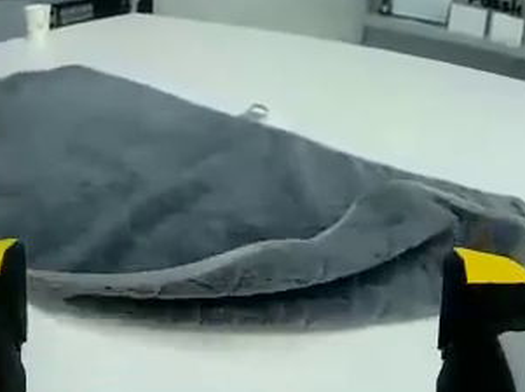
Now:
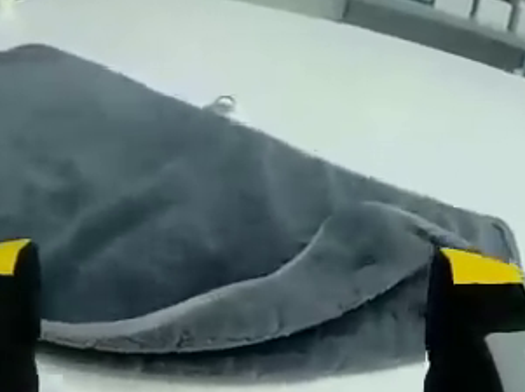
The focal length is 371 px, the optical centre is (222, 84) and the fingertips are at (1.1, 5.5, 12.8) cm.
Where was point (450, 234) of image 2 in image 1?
[470, 203]
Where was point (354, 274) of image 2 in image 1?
[387, 230]
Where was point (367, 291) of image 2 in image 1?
[399, 245]
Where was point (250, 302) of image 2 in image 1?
[297, 252]
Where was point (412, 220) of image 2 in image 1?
[434, 192]
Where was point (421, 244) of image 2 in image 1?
[443, 211]
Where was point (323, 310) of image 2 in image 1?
[361, 262]
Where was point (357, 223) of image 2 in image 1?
[385, 196]
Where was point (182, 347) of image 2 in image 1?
[240, 289]
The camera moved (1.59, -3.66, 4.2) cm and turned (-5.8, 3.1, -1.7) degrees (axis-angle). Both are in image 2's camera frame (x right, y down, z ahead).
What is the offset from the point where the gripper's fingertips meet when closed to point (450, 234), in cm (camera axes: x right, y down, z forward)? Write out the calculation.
In image 1: (470, 203)
Lens distortion: noticeable, but triangulation still works here
Without the rotation = (470, 203) rotated by (5.8, -3.1, 1.7) degrees = (433, 166)
Parallax in y = 166 - 234 = -68 px
Pixels from centre = 166 - 84 = 82 px
Depth = (focal length · move down - pixels from centre · move ahead) / parallax = (371 · (-3.66) - 82 · 4.2) / (-68) = (-1357.86 - 344.4) / (-68) = -1702.26 / (-68) = 25.0 cm
Right of the camera ≈ 19.2 cm
Down from the camera ≈ 12.6 cm
Offset = (right, down, depth) - fingertips = (19.2, 12.6, 25.0) - (1.1, 5.5, 12.8) = (18.1, 7.1, 12.2) cm
Between the fingers? no
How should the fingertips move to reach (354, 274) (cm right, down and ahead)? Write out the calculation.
In image 1: (387, 230)
Lens distortion: too large to triangulate
Estimated depth ≈ 21.3 cm
Right of the camera ≈ 8.9 cm
Down from the camera ≈ 12.7 cm
Offset = (right, down, depth) - fingertips = (8.9, 12.7, 21.3) - (1.1, 5.5, 12.8) = (7.8, 7.2, 8.5) cm
Between the fingers? no
